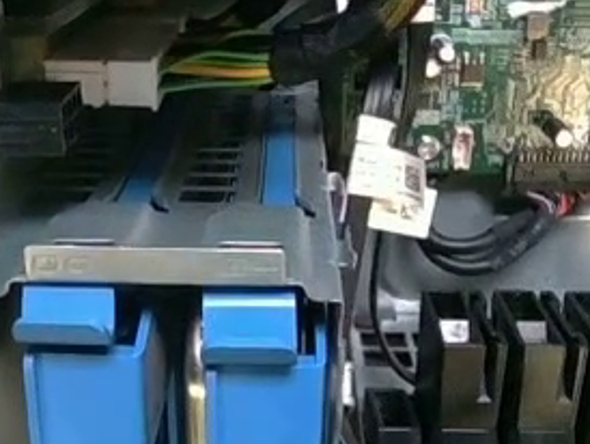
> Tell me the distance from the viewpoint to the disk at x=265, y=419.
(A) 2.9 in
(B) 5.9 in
B
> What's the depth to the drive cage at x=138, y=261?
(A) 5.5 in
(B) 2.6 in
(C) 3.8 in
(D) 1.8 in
A
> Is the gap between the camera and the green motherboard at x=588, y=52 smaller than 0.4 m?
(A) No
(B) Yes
B
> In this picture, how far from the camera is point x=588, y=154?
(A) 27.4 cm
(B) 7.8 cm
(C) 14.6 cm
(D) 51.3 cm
A
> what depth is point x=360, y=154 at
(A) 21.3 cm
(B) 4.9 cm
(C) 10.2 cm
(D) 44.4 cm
A
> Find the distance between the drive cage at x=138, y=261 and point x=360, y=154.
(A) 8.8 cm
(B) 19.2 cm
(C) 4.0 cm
A
